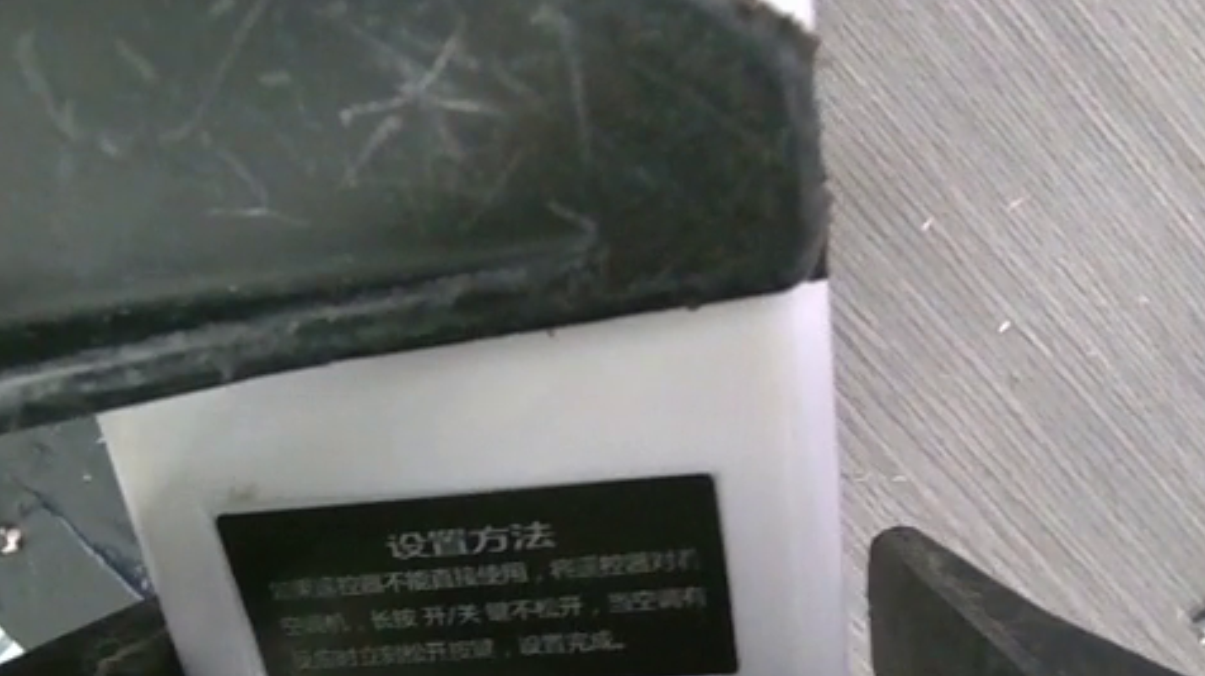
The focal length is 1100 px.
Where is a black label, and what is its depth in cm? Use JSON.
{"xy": [550, 586], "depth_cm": 7.9}
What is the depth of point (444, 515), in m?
0.077
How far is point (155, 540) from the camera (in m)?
0.081
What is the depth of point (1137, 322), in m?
0.290
